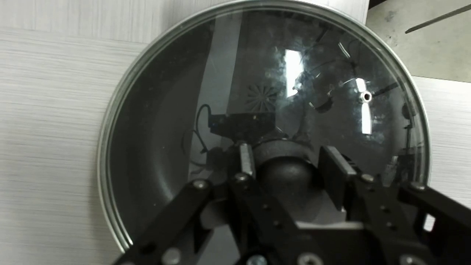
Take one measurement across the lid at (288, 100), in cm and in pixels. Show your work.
Real size: about 24.4 cm
Edge pixels: (100, 143), (408, 74)
Apparent size = sqrt((408 - 100)^2 + (143 - 74)^2) = 316 px
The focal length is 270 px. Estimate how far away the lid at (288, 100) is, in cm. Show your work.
Depth = focal length * real size / apparent size = 270 * 24.4 / 316 = 20.8 cm
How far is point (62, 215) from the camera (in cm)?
31.7
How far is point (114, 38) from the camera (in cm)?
29.8
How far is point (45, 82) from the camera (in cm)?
29.9
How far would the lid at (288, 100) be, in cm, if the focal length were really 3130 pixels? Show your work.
Depth = focal length * real size / apparent size = 3130 * 24.4 / 316 = 241.7 cm
